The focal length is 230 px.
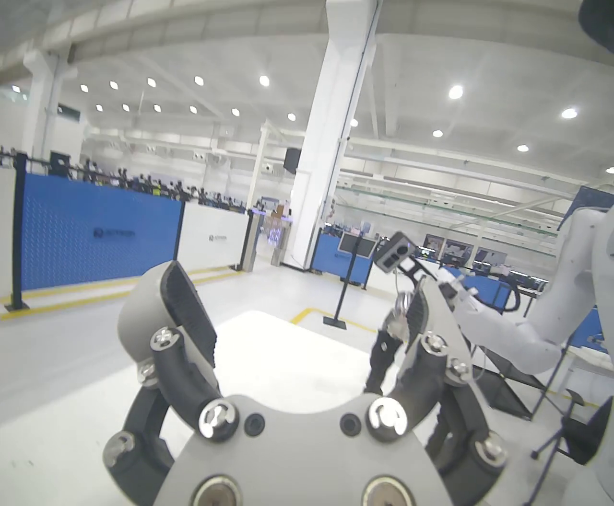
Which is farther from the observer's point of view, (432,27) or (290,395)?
(432,27)

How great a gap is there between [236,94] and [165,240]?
4.652 metres

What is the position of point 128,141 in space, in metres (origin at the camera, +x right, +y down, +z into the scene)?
(-4.736, -3.326, 5.957)

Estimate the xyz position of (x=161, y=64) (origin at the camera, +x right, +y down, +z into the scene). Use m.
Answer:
(-3.323, -4.665, 5.034)

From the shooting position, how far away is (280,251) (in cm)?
478.5

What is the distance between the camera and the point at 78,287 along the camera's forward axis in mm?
2182

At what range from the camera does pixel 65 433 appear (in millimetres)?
295

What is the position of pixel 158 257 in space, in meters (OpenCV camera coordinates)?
(-1.792, -0.074, 2.801)

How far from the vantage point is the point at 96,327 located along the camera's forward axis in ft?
5.695

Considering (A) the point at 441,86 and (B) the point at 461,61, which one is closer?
(B) the point at 461,61

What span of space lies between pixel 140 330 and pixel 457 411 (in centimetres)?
11.2

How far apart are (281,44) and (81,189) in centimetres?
454.9

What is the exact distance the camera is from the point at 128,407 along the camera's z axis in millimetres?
373

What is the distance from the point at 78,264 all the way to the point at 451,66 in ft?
19.178

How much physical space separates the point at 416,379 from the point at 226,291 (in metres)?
3.193

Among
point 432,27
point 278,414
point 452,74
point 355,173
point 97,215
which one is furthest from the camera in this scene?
point 355,173

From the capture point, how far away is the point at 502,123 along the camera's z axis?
4.014 meters

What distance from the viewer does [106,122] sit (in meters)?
6.117

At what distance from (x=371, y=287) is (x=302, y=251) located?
5.077 ft

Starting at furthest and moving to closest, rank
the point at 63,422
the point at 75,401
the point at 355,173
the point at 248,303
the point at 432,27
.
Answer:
the point at 355,173 > the point at 432,27 > the point at 248,303 > the point at 75,401 > the point at 63,422

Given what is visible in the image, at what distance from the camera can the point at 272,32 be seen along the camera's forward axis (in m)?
4.058

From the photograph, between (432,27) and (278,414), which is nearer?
(278,414)

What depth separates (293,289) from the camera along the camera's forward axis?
3759 millimetres
